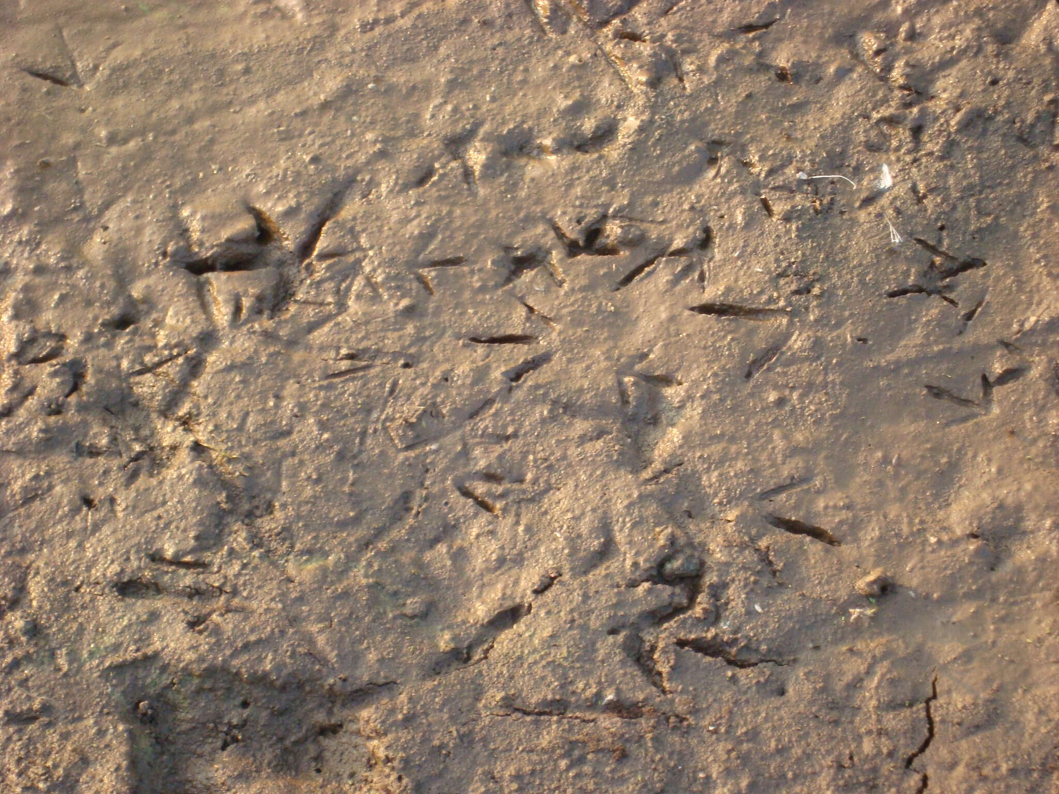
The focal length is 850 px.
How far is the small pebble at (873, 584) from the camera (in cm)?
226.8
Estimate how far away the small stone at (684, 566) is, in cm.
229.9
